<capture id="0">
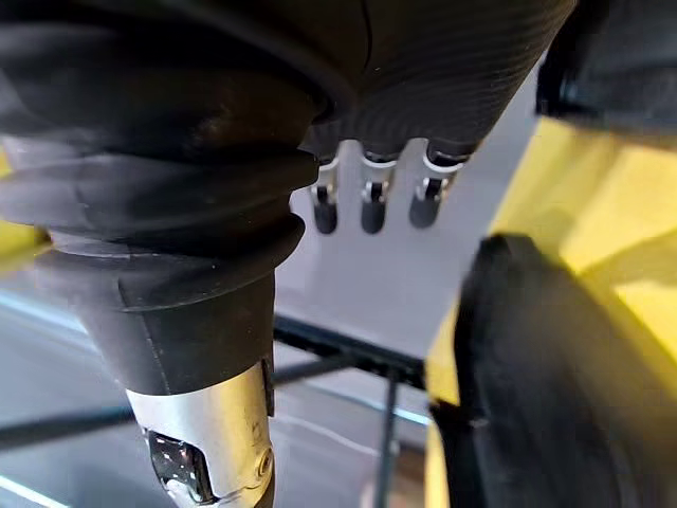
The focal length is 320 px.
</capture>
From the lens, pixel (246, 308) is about 7 centimeters away.
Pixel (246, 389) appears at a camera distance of 8 centimeters.
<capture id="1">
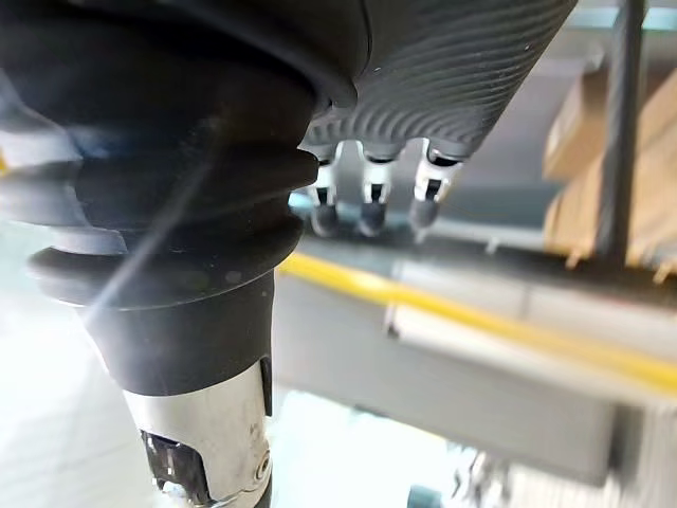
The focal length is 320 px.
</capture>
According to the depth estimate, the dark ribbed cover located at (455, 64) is 7 centimeters from the camera.
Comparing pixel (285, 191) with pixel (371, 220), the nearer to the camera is pixel (285, 191).
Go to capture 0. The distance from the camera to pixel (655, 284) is 20 centimeters.
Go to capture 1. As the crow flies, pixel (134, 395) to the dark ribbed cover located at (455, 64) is 11 centimeters.
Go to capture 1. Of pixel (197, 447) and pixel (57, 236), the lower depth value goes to pixel (57, 236).
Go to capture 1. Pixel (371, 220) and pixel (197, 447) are 14 centimeters apart.
